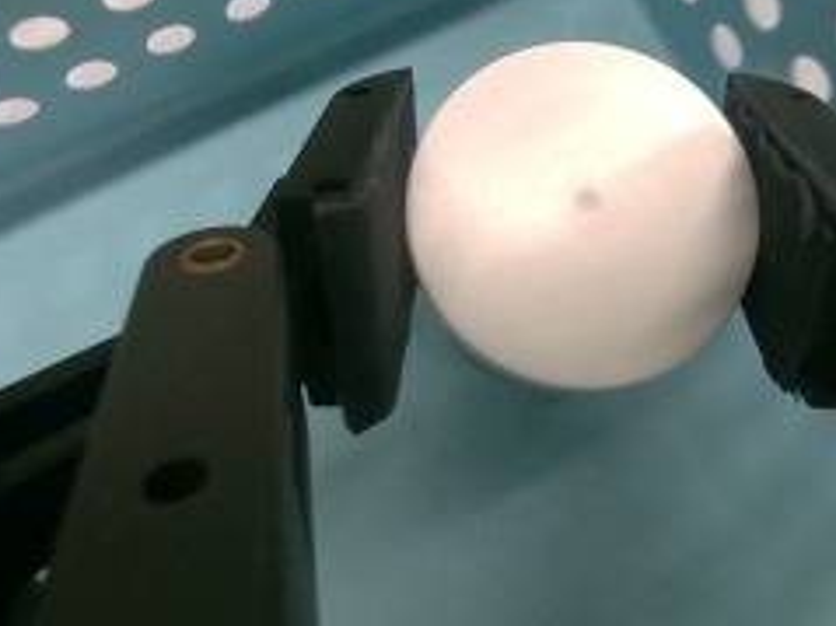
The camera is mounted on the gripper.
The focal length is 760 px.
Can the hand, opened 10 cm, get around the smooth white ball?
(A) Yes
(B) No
(A) Yes
